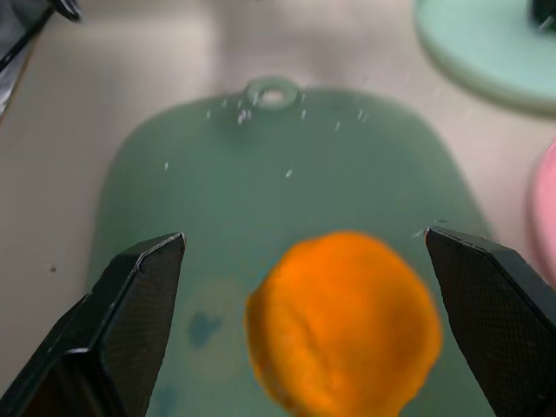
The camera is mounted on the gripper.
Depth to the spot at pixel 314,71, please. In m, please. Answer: around 0.251 m
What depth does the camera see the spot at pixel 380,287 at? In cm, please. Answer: around 11.7 cm
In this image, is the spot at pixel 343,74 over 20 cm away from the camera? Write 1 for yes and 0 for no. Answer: 1
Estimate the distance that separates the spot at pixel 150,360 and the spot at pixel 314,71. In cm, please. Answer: around 23.0 cm
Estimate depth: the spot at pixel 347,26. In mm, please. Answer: around 285 mm
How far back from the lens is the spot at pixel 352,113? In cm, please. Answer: around 22.9 cm
